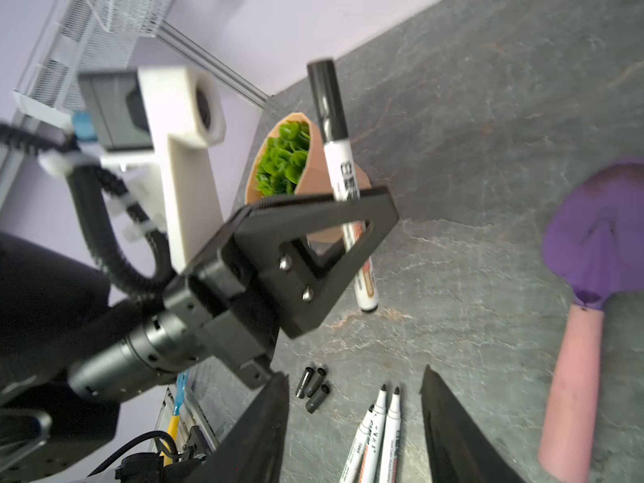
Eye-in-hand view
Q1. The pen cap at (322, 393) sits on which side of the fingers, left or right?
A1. left

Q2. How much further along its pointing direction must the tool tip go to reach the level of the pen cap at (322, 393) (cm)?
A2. 15

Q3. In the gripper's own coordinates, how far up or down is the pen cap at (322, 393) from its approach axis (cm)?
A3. 22 down

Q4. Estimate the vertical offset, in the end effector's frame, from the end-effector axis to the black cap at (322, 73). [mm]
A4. 93 up

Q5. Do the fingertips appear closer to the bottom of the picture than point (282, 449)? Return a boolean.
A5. false

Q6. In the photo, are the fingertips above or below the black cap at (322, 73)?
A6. below

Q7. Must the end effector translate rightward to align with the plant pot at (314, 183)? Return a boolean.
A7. false

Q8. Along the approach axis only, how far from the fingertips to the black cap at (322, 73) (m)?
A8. 0.08

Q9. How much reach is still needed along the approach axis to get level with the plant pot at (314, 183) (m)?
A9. 0.21

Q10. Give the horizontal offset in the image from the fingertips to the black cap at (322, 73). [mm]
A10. 13 left

